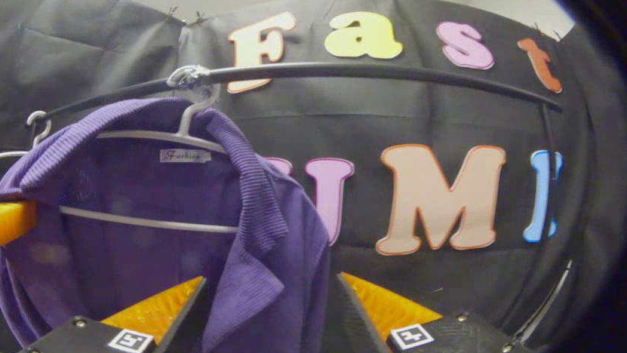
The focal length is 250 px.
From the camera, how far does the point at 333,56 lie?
68.1 cm

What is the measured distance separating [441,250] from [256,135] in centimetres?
67.8

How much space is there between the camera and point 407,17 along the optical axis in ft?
2.085

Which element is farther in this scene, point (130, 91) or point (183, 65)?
point (183, 65)

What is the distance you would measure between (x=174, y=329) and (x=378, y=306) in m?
0.094

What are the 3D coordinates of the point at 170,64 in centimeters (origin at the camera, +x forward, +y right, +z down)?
(75.4, -55.4, -53.0)

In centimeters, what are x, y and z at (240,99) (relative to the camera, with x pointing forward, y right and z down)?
(75.1, -23.9, -30.0)

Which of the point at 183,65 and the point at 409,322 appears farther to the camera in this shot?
the point at 183,65

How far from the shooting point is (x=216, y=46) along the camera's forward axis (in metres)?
0.797

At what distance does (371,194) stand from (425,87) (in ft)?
1.277

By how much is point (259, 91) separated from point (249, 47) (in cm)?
22.8

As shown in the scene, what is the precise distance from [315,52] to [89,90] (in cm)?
76.5

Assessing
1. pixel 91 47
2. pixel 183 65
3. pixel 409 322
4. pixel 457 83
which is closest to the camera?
pixel 409 322

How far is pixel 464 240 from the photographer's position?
0.572 m

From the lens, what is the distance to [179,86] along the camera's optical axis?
219 mm

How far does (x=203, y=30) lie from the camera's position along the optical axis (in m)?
0.833

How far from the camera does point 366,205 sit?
63.5 centimetres

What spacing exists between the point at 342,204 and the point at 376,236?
0.140 m

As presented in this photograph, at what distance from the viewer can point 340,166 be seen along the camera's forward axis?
2.136ft

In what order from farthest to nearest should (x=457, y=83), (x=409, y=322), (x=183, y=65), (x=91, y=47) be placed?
(x=183, y=65) > (x=91, y=47) > (x=457, y=83) > (x=409, y=322)

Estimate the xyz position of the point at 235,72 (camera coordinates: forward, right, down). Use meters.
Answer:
(0.229, -0.080, -0.129)

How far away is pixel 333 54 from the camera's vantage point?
682mm

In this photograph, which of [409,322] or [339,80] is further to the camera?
[339,80]
